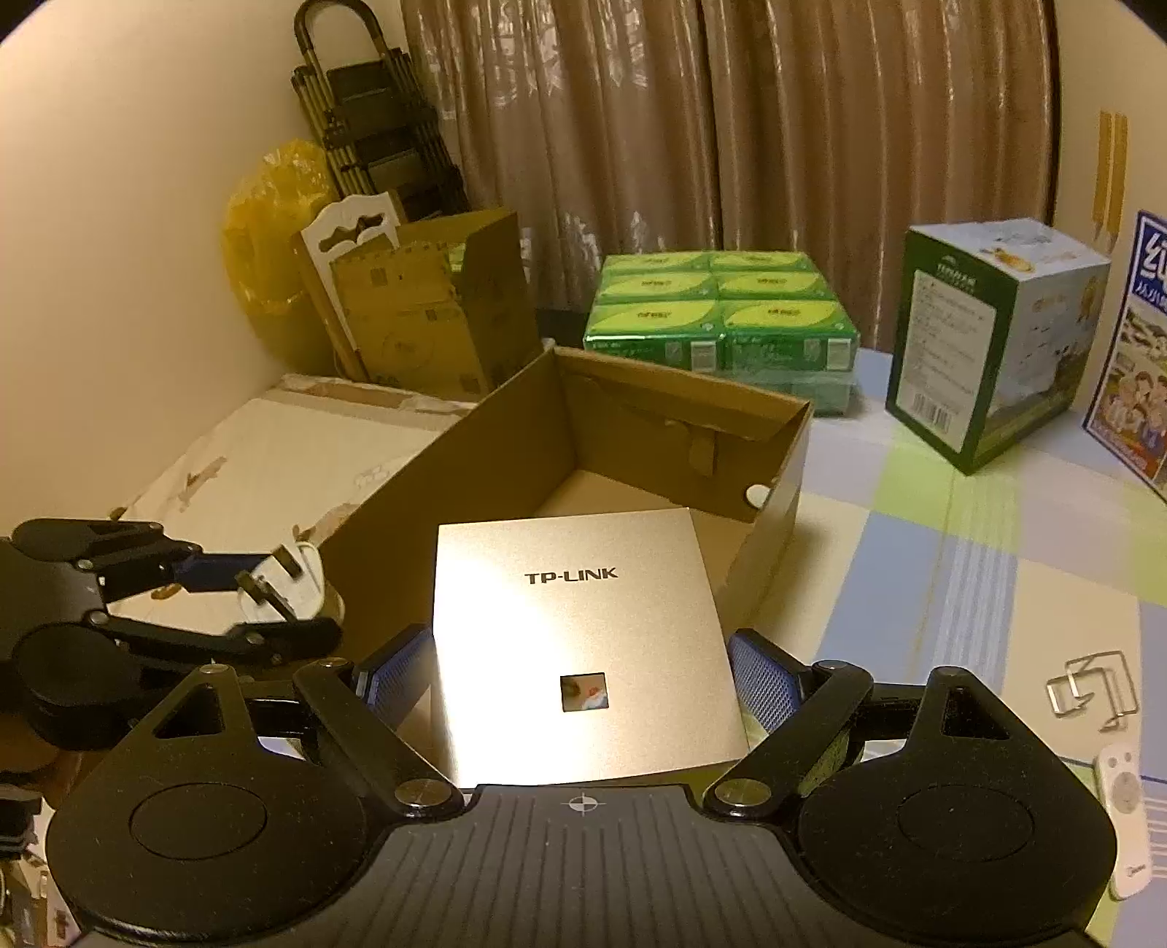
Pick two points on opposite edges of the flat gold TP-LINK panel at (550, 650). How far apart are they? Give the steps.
Physical size ≈ 7.5 cm
Edges: (436, 660), (722, 637)
Apparent size = sqrt((722 - 436)^2 + (660 - 637)^2) = 287 px
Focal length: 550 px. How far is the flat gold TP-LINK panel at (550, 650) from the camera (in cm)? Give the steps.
Depth = focal length * physical size / apparent size = 550 * 7.5 / 287 = 14.4 cm
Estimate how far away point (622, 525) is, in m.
0.163
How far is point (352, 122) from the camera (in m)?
1.288
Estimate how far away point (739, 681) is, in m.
0.127
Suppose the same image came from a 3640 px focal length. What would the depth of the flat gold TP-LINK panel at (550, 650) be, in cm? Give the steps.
Depth = focal length * physical size / apparent size = 3640 * 7.5 / 287 = 95.1 cm
